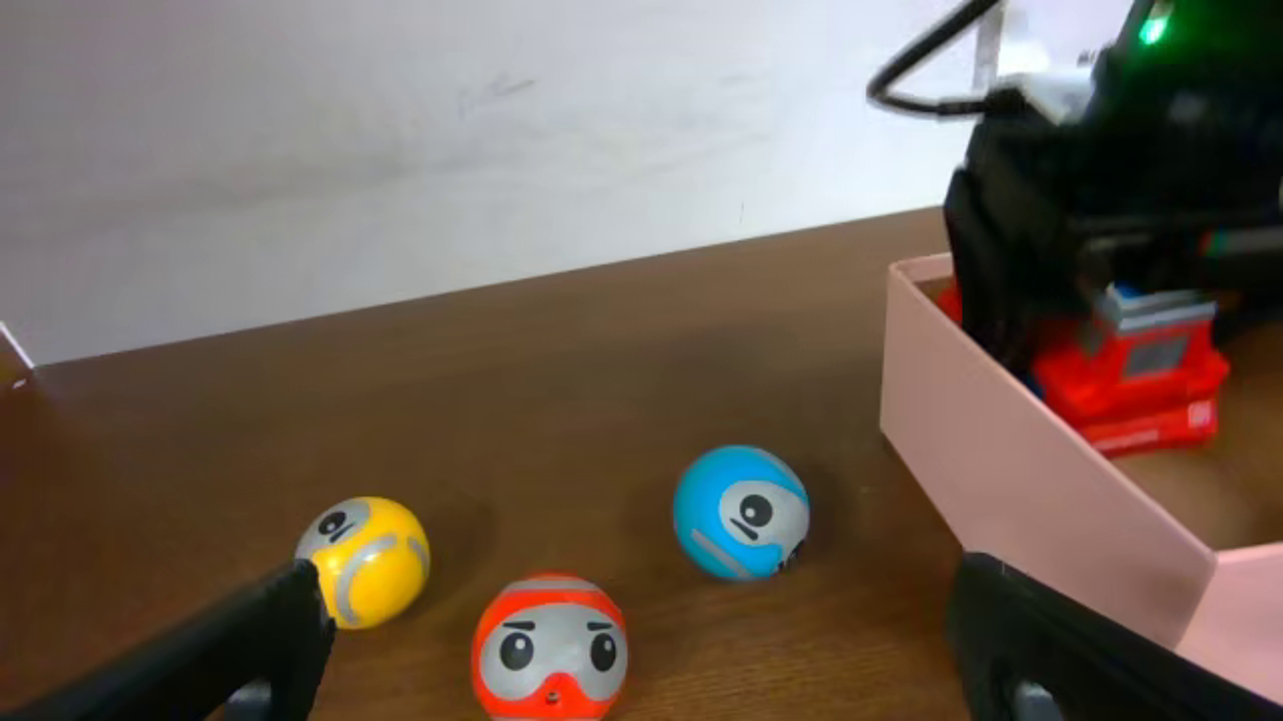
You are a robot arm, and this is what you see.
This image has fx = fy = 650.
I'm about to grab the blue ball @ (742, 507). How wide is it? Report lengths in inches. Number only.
2.2
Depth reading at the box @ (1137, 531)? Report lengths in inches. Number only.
7.1
